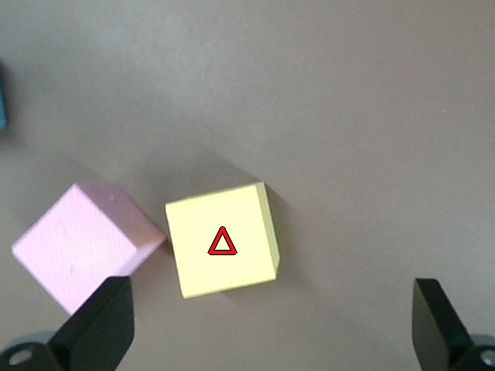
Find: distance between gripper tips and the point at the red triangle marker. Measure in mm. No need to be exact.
145 mm.

